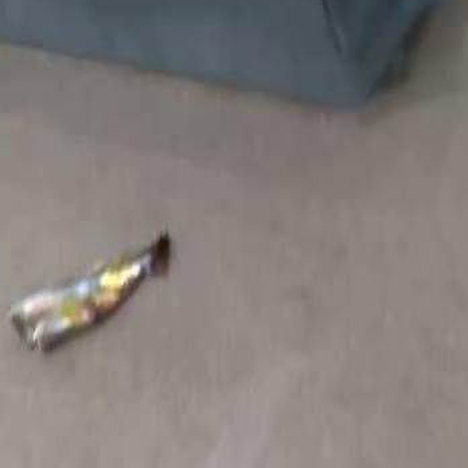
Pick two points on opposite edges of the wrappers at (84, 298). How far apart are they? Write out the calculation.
Real size: about 19.9 cm
Opposite edges: (18, 332), (169, 257)
Size in the image = sqrt((169 - 18)^2 + (332 - 257)^2) = 169 px
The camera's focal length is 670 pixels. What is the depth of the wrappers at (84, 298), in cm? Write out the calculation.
Distance from the camera = focal length * real size / size in the image = 670 * 19.9 / 169 = 78.9 cm
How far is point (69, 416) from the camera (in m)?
0.73
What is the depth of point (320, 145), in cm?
93.2
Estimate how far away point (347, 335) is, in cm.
71.5
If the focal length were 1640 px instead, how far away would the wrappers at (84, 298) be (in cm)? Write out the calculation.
Distance from the camera = focal length * real size / size in the image = 1640 * 19.9 / 169 = 193.1 cm
